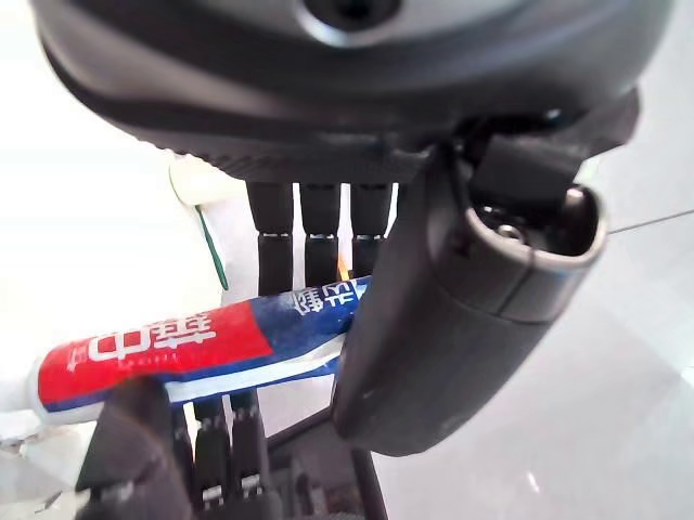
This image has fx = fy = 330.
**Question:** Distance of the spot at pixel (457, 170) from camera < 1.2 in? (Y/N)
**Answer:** N.

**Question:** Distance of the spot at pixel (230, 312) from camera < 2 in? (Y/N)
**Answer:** N.

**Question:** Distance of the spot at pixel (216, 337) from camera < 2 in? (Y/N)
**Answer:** N.

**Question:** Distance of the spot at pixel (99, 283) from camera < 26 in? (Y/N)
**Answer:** Y.

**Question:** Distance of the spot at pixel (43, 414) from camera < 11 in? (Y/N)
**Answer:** Y.

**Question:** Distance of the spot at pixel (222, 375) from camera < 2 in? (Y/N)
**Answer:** N.

